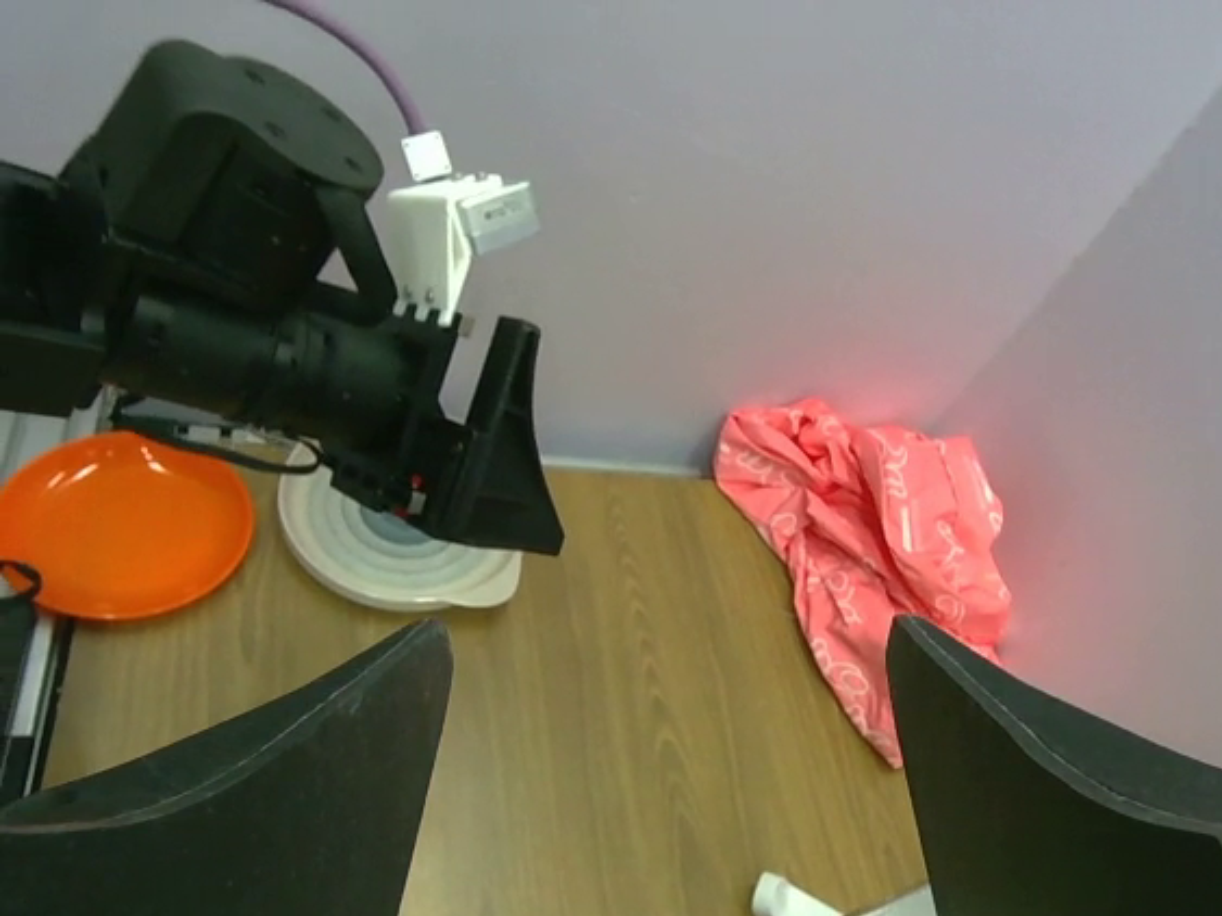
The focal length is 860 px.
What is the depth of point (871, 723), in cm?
70.5
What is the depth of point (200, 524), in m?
0.59
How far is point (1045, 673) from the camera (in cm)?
74.0
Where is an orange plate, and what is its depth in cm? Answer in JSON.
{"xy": [133, 526], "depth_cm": 57.6}
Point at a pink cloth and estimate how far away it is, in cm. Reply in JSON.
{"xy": [880, 519], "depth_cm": 73.2}
